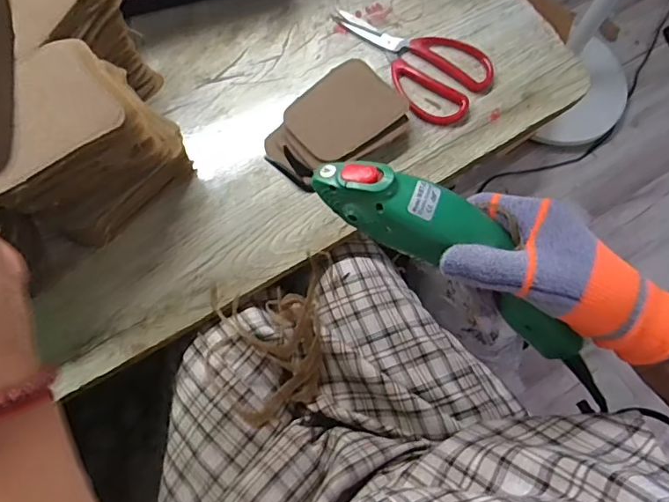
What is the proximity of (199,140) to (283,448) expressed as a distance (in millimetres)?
308

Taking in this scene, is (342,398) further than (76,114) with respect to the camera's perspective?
Yes

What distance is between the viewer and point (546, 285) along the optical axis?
0.287 meters

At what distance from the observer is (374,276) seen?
500mm

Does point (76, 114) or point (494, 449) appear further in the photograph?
point (76, 114)

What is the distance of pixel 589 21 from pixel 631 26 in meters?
0.373

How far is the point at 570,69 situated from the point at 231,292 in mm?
450

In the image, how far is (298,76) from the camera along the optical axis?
0.556m

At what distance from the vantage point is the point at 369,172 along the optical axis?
0.985 ft

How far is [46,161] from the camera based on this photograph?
35.6cm

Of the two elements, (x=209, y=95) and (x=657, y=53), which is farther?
(x=657, y=53)

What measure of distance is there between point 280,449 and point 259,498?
41 millimetres

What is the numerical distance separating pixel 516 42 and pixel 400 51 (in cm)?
13.9

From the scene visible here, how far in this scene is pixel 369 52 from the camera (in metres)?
0.568

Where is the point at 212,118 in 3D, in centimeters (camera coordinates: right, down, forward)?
(-12.7, -13.8, 53.4)

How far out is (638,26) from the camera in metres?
1.297

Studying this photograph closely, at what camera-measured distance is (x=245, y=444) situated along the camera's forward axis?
43.2 centimetres

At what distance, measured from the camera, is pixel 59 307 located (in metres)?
0.447

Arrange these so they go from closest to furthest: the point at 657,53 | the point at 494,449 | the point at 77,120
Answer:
the point at 494,449 < the point at 77,120 < the point at 657,53

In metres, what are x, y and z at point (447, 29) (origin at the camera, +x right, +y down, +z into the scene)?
(0.131, -0.256, 0.586)

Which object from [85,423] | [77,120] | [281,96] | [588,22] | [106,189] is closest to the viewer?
[77,120]

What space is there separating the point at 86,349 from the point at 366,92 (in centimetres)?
35.6

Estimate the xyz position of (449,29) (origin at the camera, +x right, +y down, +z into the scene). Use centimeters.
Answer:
(13.3, -25.6, 58.6)
